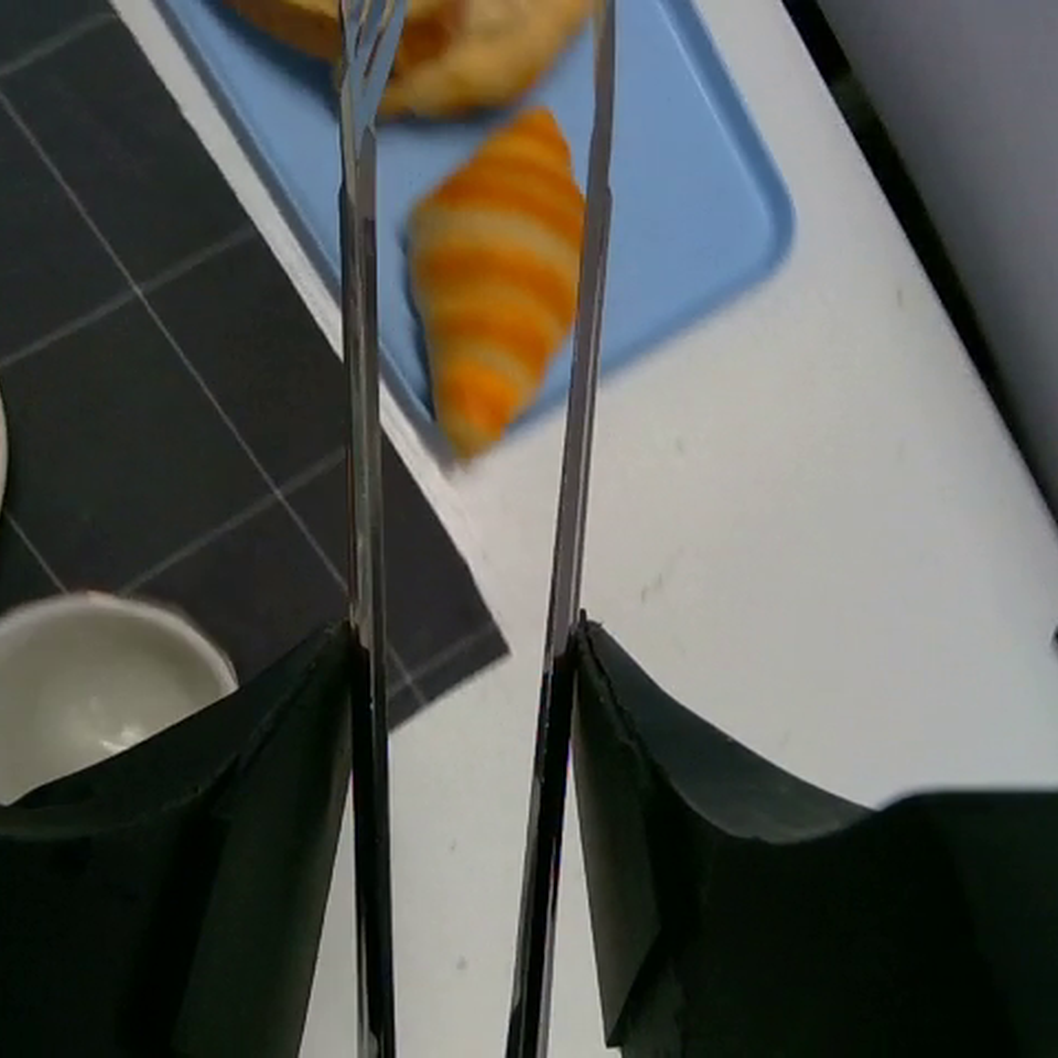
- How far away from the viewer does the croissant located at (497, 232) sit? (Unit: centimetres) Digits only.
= 33.4
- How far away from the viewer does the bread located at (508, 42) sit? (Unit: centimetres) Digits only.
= 34.8
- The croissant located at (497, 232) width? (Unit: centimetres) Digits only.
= 6.7
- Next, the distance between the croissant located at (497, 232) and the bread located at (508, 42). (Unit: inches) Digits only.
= 3.3
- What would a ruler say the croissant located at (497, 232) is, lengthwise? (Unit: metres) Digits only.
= 0.123
